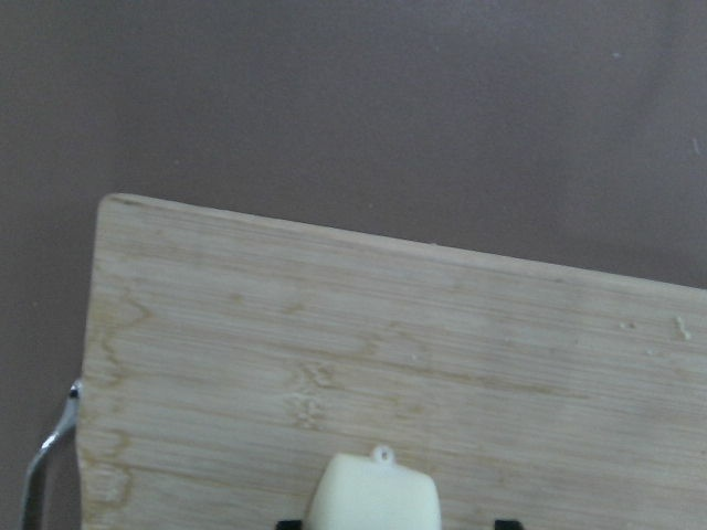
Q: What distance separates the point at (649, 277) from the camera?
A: Around 17.3 cm.
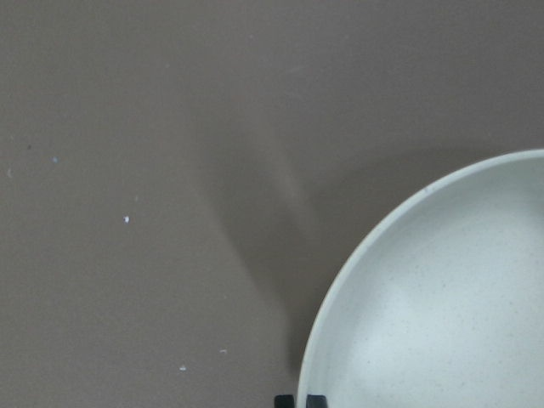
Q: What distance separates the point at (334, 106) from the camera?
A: Around 16.2 cm.
